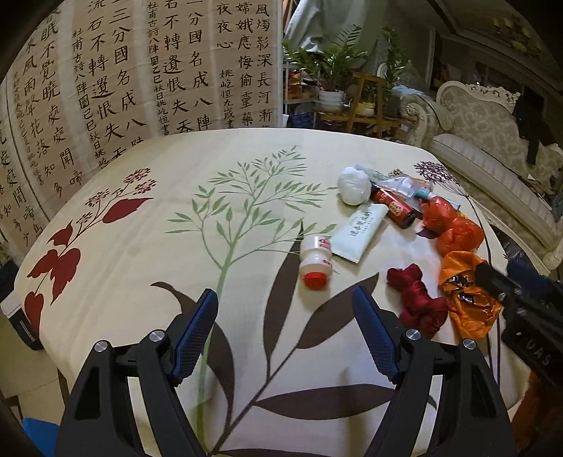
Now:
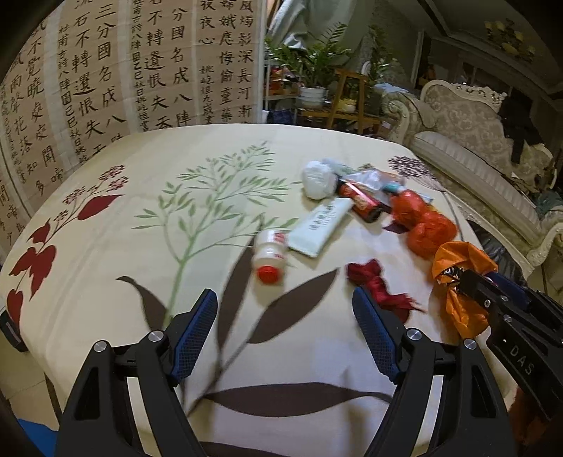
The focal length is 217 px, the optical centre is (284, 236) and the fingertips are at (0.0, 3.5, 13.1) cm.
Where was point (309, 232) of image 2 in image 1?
[350, 238]
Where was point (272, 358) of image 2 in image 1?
[318, 362]
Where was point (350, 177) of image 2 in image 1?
[383, 183]
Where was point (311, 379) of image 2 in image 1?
[356, 381]
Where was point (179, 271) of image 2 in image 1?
[221, 277]
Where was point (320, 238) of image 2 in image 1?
[360, 243]
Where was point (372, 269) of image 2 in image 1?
[412, 274]
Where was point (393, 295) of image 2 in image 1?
[433, 298]
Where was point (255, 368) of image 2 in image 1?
[301, 373]
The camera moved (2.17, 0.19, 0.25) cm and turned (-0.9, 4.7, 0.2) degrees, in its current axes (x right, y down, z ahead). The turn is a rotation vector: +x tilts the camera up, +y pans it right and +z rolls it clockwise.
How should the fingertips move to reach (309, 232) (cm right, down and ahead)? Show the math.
Match in image 1: (350, 238)
Lens distortion: too large to triangulate
Depth ≈ 19.7 cm
Right of the camera = (x - centre x) × depth / focal length = (309 - 284) × 19.7 / 217 = 2.3 cm
Down from the camera = (y - centre y) × depth / focal length = (232 - 236) × 19.7 / 217 = -0.4 cm
From the fingertips = (right, down, depth) - fingertips = (2.3, -0.4, 19.7) - (0.0, 3.5, 13.1) = (2.3, -3.9, 6.6) cm
Between the fingers? no
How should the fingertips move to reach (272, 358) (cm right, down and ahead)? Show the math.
Match in image 1: (318, 362)
Lens distortion: too large to triangulate
Depth ≈ 12.5 cm
Right of the camera ≈ -0.8 cm
Down from the camera ≈ 8.0 cm
From the fingertips = (right, down, depth) - fingertips = (-0.8, 8.0, 12.5) - (0.0, 3.5, 13.1) = (-0.8, 4.5, -0.6) cm
Between the fingers? no
